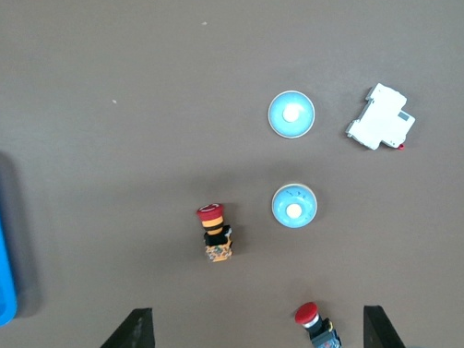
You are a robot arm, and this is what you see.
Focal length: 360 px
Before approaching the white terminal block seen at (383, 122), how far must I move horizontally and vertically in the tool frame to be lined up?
Right: 14.5 cm, then up: 10.3 cm.
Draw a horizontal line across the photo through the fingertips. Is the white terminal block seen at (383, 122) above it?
Yes.
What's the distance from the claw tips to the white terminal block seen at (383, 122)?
35.8 cm.
